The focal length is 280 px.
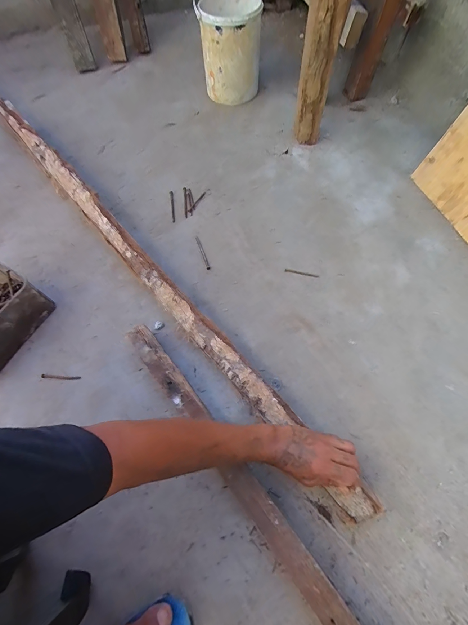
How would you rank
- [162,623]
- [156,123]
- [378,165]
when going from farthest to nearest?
[156,123]
[378,165]
[162,623]

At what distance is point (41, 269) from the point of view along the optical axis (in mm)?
658

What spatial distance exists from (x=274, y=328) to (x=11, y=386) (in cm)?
51.7

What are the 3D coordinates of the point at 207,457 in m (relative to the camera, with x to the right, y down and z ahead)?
(-0.032, 0.176, 0.343)

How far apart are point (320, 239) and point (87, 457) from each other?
60.1 centimetres

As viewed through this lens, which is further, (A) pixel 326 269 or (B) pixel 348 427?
(A) pixel 326 269

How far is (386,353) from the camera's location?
21.06 inches

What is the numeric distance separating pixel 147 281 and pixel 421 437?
1.882ft

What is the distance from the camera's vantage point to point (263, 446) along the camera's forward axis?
0.393m

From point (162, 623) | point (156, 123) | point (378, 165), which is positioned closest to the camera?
point (162, 623)

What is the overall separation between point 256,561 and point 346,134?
40.31 inches

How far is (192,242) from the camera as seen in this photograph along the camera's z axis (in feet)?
2.195

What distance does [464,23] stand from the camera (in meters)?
0.710

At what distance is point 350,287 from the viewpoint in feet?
1.961

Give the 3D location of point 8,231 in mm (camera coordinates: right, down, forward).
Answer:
(-568, -202, 712)

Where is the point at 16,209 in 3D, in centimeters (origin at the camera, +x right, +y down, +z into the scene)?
(-59.6, -28.3, 77.7)

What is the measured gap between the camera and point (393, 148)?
799 mm

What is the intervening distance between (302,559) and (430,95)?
1.168m

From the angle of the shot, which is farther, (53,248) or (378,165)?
(378,165)

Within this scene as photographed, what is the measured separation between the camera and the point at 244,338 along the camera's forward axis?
566 mm

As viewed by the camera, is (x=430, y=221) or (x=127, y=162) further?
(x=127, y=162)

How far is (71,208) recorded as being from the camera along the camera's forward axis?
722 millimetres

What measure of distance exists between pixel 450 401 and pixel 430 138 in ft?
2.429
